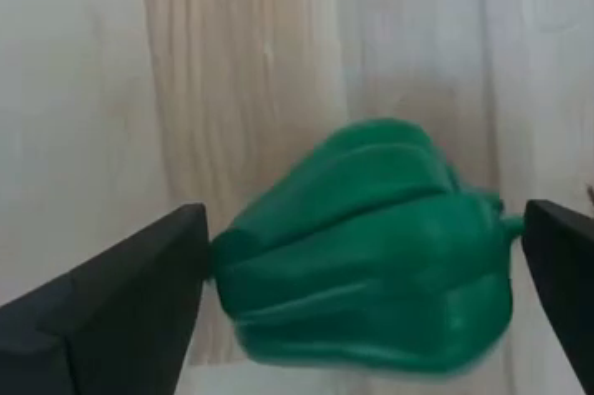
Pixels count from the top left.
> whats the distance gripper tips -> the dark green pepper
Tell me briefly.
Estimated at 1.5 cm.
